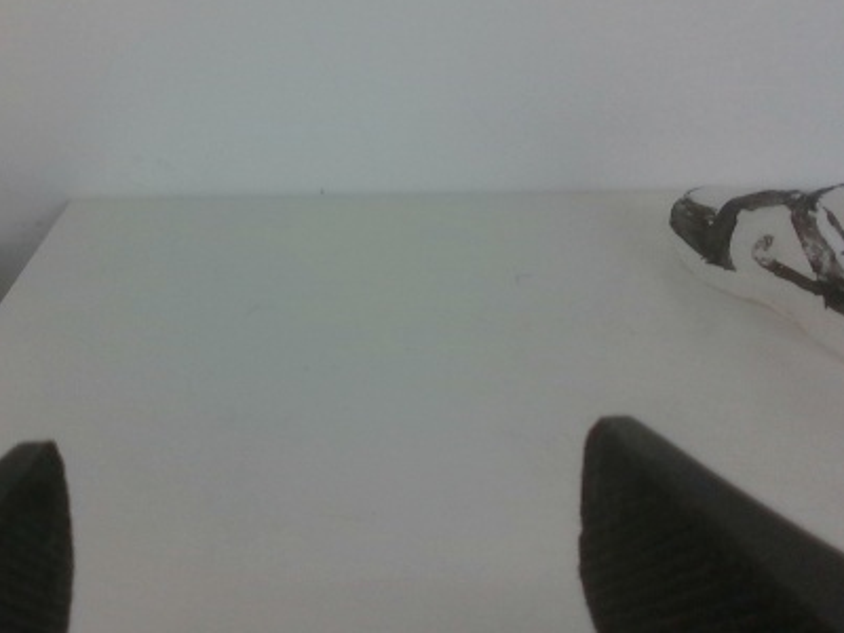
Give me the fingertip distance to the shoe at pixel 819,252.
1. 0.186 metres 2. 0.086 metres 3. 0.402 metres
3
